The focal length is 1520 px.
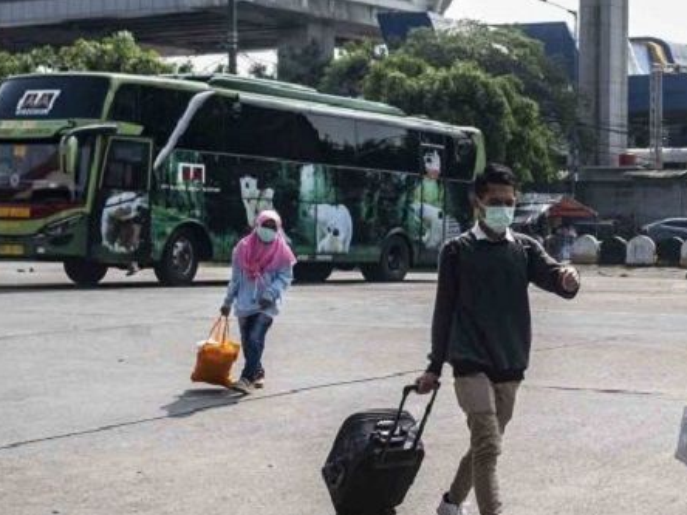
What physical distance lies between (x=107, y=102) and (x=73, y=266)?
11.6ft

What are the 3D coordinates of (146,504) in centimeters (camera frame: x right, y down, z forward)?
(-102, 128, 791)

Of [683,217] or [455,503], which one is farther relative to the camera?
[683,217]

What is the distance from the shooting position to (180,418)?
10.9 metres

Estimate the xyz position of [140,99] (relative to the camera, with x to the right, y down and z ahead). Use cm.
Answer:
(-366, -285, 2766)

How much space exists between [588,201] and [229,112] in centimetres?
3938

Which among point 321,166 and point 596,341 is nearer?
point 596,341

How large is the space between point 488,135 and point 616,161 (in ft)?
57.3

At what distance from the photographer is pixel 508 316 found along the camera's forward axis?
6.74 meters

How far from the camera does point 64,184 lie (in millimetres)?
26981

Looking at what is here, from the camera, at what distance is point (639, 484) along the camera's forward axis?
8.19 m

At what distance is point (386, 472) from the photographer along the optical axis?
23.3 ft

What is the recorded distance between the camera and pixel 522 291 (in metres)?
6.80

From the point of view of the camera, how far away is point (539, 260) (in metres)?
6.86

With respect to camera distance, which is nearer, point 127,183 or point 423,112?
point 127,183

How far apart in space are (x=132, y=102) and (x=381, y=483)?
831 inches

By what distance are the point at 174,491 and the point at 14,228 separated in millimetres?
19546

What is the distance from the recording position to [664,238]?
4959 centimetres

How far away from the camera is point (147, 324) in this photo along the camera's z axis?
18526mm

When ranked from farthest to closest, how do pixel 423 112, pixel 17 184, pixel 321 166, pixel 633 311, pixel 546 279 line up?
pixel 423 112 > pixel 321 166 > pixel 17 184 > pixel 633 311 > pixel 546 279

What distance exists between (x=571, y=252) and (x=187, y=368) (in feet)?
118

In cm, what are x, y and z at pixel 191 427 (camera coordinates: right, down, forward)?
(-104, 116, 1044)

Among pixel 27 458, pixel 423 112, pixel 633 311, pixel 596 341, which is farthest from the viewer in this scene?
pixel 423 112
